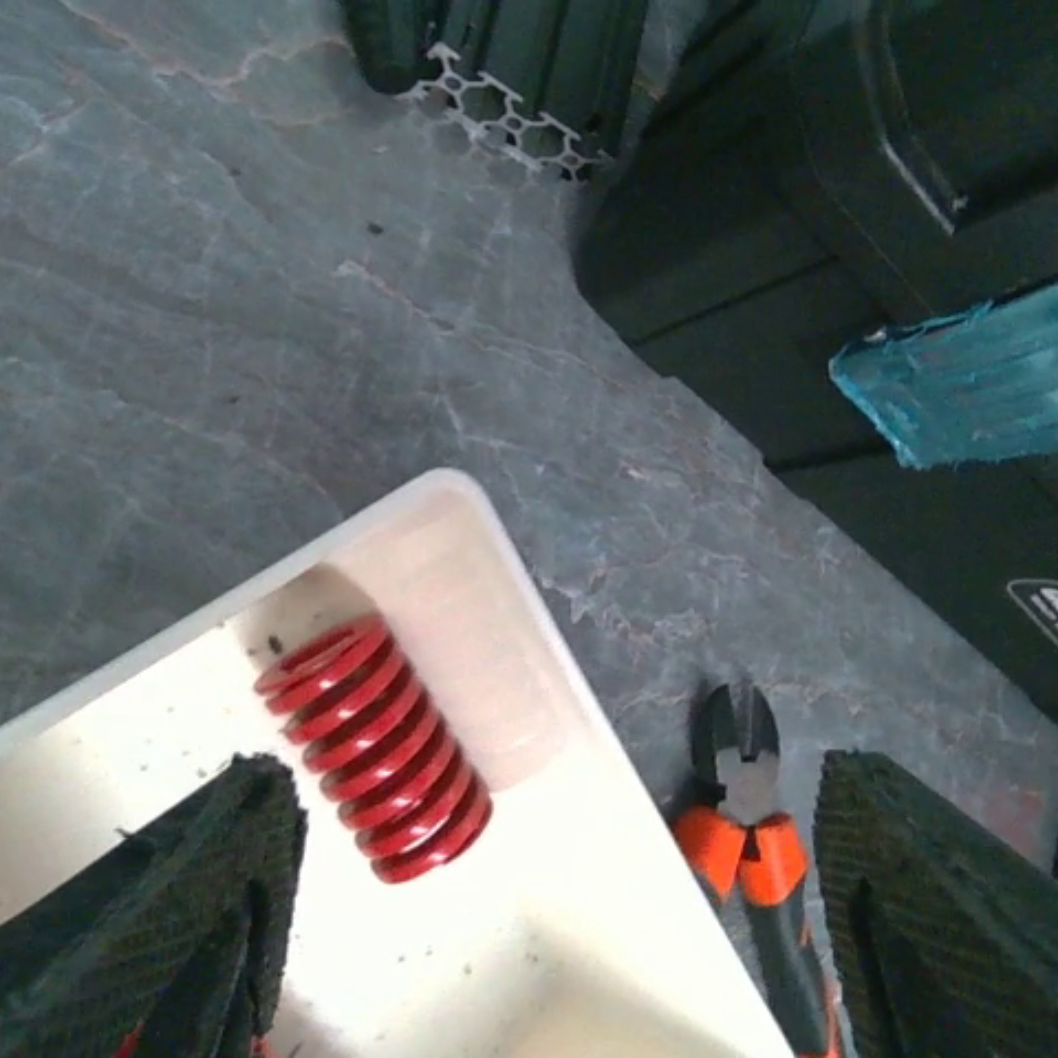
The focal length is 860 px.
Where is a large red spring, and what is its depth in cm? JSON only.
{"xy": [382, 748], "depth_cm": 18.0}
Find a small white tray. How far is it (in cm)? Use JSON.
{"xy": [567, 937], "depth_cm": 21.8}
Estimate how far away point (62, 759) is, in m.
0.168
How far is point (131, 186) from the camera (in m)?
0.192
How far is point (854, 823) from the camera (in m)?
0.076
